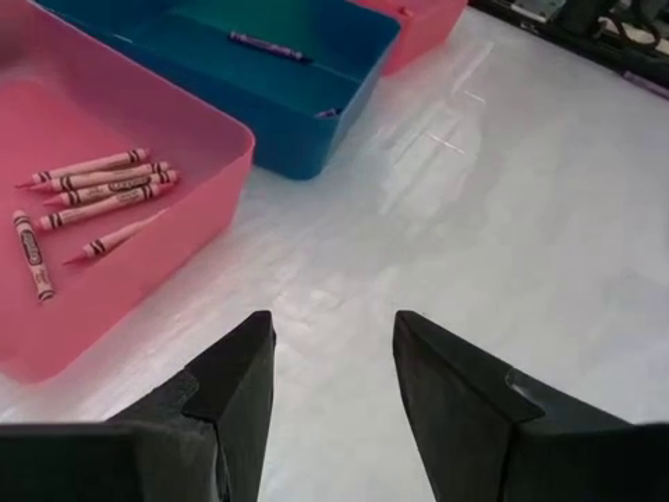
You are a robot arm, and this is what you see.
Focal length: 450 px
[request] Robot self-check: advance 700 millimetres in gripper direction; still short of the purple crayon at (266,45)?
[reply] No.
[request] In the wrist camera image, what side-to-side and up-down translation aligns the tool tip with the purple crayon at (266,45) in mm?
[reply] Left by 38 millimetres, then up by 102 millimetres.
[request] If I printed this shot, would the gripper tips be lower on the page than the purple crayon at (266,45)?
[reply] Yes.
